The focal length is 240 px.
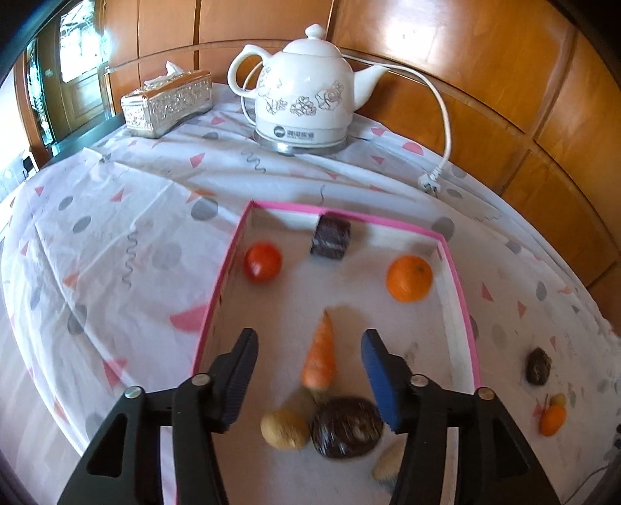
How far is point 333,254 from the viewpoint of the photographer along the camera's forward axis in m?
0.190

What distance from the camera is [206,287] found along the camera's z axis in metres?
0.180

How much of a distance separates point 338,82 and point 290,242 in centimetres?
22.8

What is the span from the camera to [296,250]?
0.207 m

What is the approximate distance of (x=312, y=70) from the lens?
22.4 cm

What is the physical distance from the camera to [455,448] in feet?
0.386

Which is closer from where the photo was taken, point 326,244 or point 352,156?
point 326,244

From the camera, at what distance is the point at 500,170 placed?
296 mm

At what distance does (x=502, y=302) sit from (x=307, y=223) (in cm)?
25.3

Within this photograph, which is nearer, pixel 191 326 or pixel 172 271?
pixel 191 326

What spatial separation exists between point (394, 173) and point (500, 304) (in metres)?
0.236

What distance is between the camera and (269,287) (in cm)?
18.4

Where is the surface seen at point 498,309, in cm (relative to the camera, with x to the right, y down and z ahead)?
(22.3, 4.6, 21.2)

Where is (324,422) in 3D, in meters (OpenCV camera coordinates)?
(0.009, 0.085, 0.113)

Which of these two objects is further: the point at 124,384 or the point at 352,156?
the point at 352,156

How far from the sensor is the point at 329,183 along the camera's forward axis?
250 mm

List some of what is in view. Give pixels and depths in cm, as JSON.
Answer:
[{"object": "pink box", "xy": [458, 296], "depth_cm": 17.2}]

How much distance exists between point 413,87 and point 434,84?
3.8 cm
